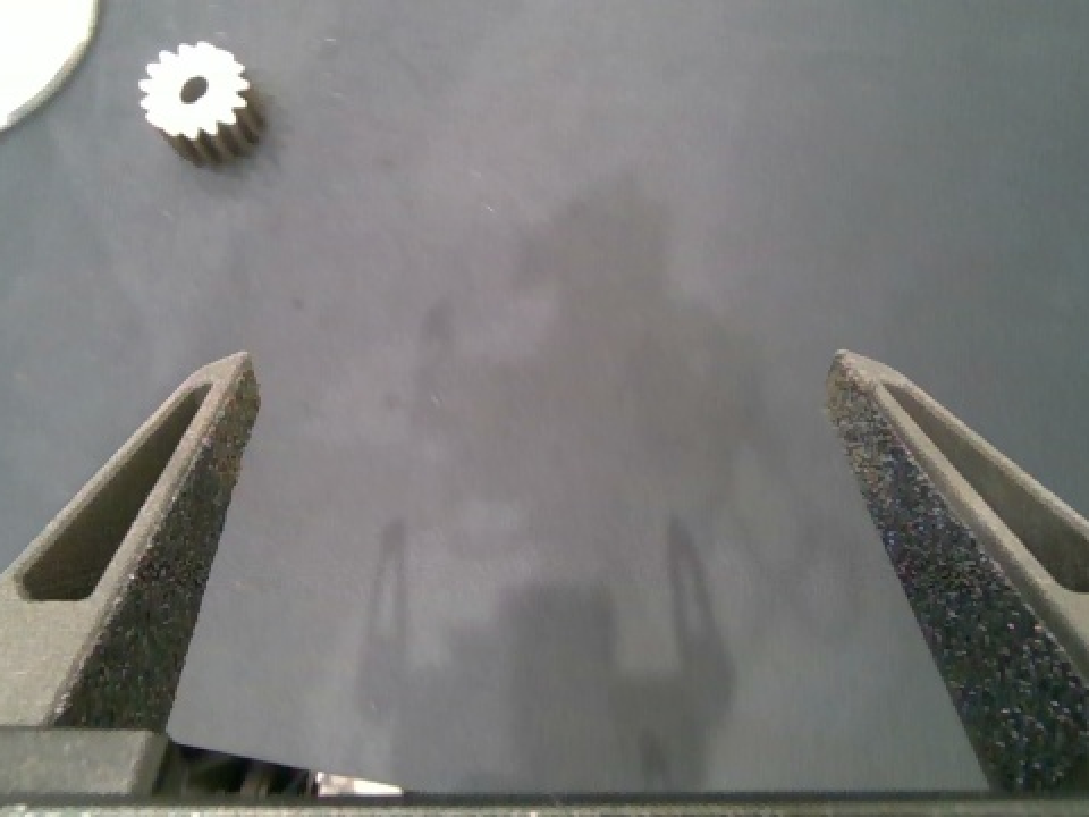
Compute the depth of the gear in camera coordinates. 29.8 cm
For a two-finger grasp, how wide is the gear? 4.2 cm
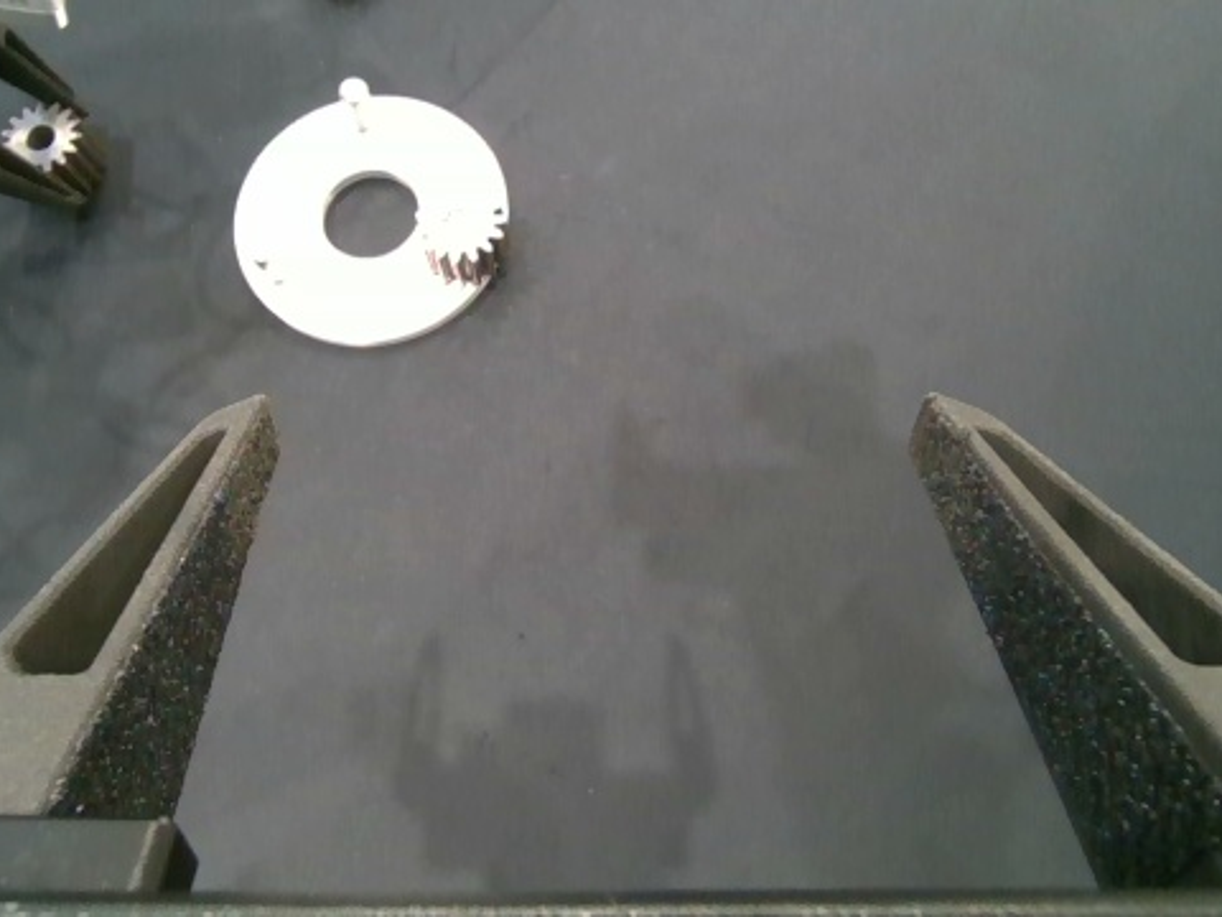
Compute the depth of the gear at x=464, y=233 in camera coordinates. 39.1 cm
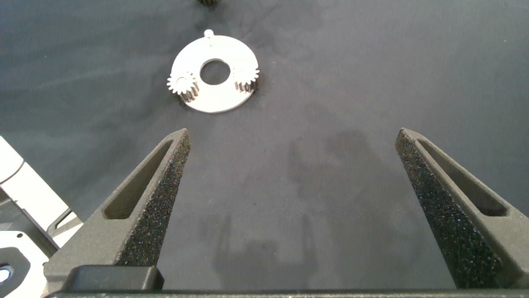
Compute the depth of the silvery toothed gear at x=212, y=98 in camera coordinates. 41.3 cm
